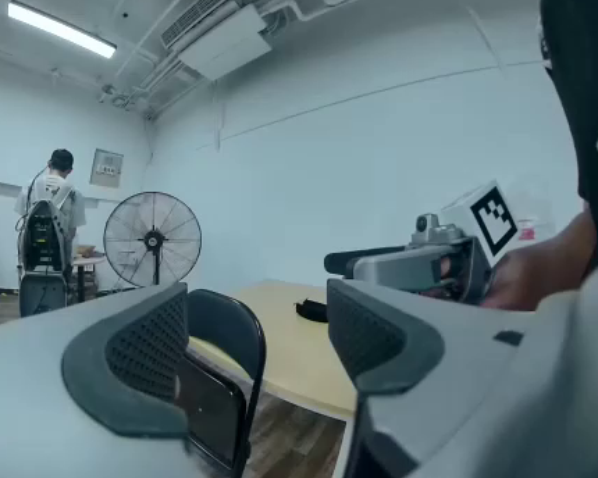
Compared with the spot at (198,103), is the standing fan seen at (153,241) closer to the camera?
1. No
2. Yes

2.

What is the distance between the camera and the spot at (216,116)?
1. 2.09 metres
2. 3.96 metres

1.

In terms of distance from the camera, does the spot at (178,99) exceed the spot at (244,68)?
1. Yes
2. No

1.

